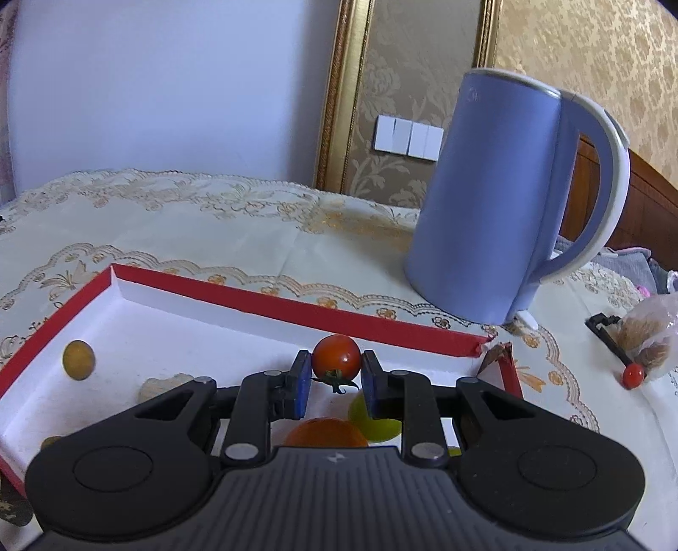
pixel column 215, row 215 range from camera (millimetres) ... 396
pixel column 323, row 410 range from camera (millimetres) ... 180
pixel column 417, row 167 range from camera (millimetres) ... 753
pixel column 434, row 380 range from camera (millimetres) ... 207
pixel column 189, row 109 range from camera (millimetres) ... 706
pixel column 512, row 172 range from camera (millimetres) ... 215
